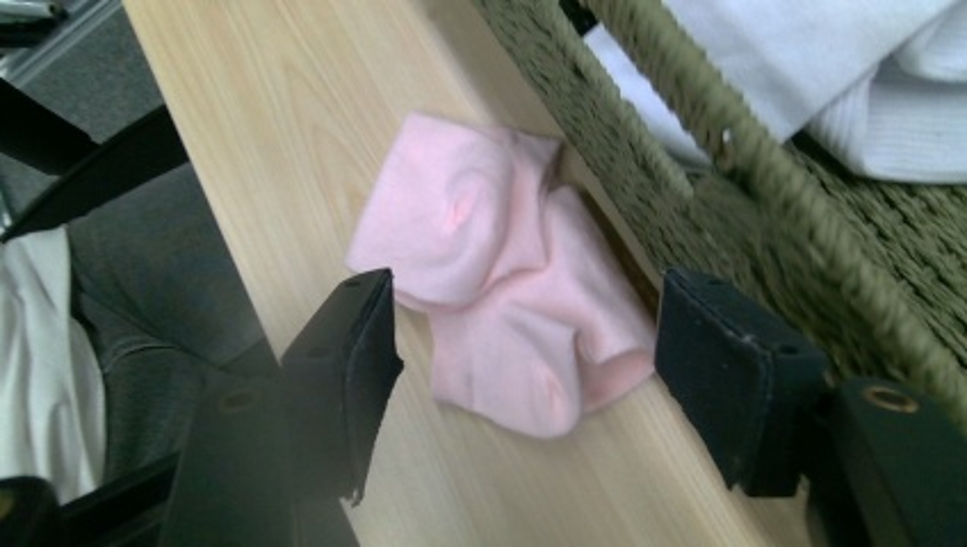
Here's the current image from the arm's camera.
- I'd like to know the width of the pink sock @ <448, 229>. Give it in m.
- 0.082 m
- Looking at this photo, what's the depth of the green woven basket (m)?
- 0.090 m
